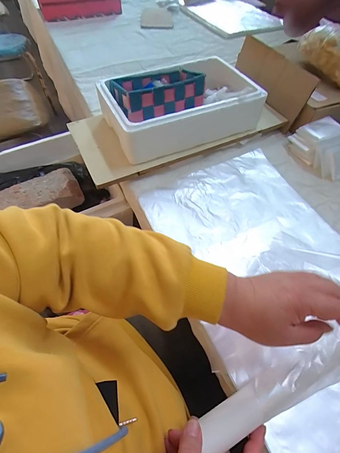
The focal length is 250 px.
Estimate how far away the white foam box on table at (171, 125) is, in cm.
58.2
